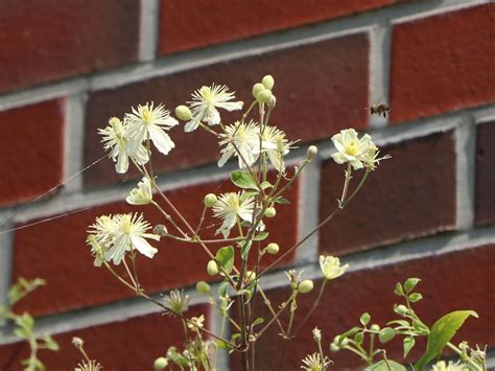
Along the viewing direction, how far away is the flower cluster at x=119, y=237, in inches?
46.7 inches

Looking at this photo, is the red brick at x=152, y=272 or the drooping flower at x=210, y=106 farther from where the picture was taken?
The red brick

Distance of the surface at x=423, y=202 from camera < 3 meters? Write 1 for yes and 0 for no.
1

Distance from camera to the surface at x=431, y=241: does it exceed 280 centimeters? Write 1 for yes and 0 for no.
0

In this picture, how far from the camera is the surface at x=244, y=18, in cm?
149.0 centimeters

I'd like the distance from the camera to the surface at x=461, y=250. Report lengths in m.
1.416 meters

